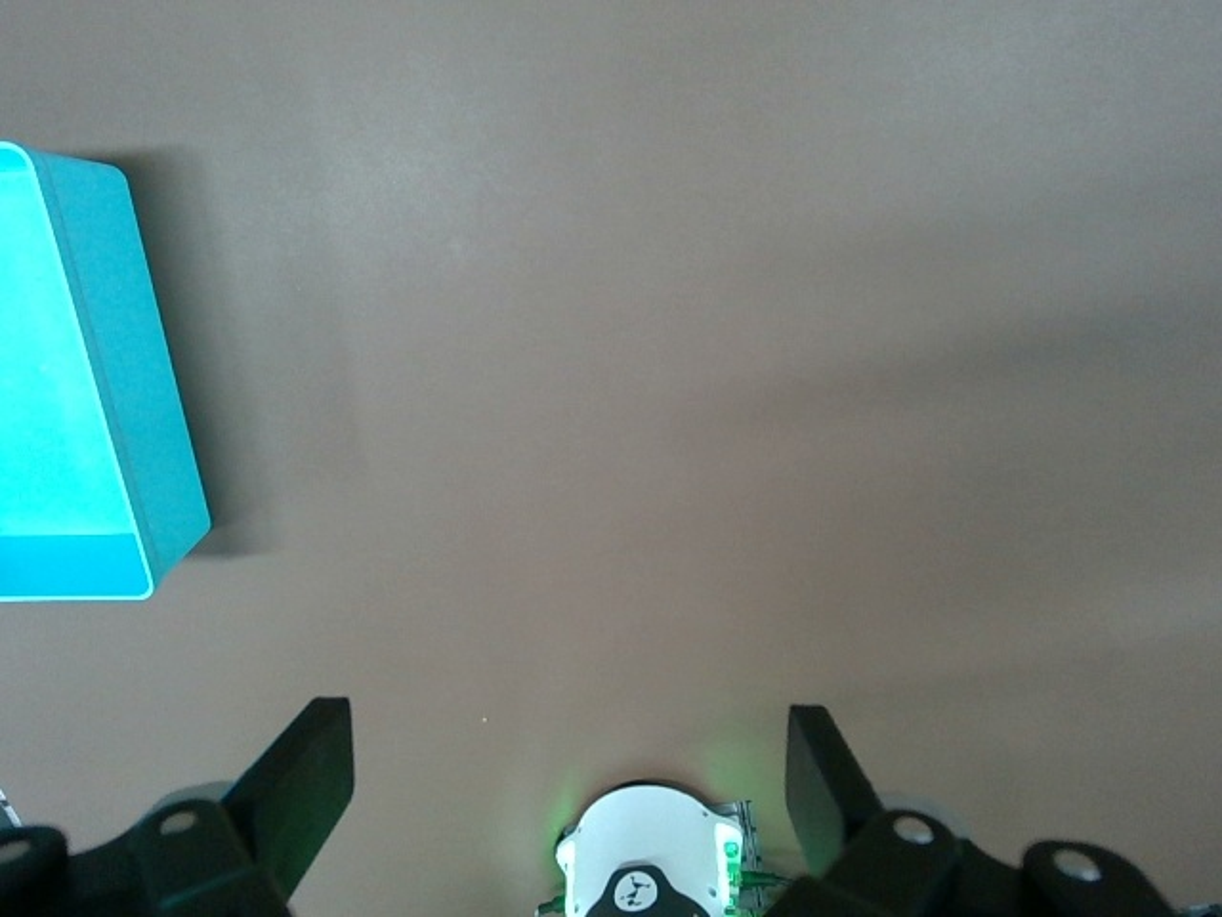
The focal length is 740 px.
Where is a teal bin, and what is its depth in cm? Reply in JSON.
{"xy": [104, 507], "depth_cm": 64.5}
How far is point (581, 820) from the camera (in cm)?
73.7
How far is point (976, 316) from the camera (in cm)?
56.4
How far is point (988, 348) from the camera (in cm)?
57.2
